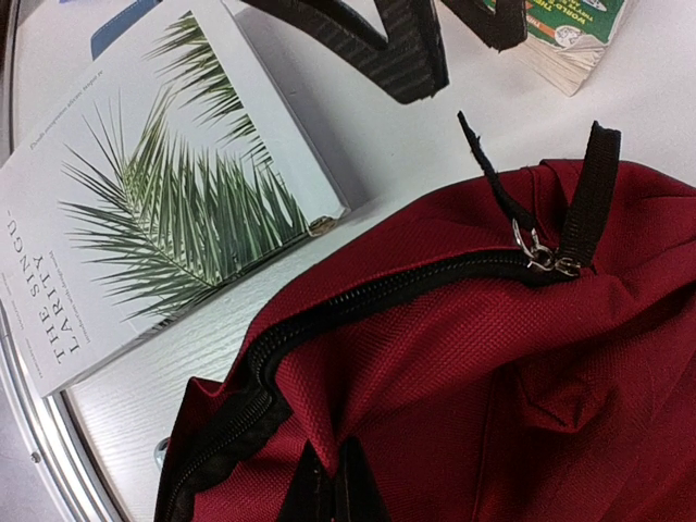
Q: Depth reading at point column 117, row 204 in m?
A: 0.188 m
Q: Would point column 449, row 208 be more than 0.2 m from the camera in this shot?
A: No
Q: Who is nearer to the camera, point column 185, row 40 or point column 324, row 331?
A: Point column 324, row 331
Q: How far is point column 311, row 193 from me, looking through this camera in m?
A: 0.170 m
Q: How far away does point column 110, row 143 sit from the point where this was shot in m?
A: 0.186 m
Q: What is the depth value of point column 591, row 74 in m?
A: 0.181 m
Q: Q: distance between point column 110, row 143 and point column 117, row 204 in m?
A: 0.039 m
